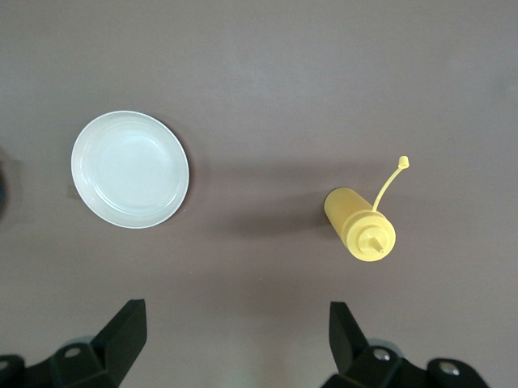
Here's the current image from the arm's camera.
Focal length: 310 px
* **Fingers up or down in cam image for the cream-white plate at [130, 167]:** Up.
* **forward fingertip travel left to the yellow squeeze bottle:** 218 mm.
* **the cream-white plate offset left or right of the gripper:** Left by 209 mm.
* **the yellow squeeze bottle side relative to gripper (left/right):** Right.
* **the cream-white plate ahead of fingertips along the gripper's axis:** 383 mm.
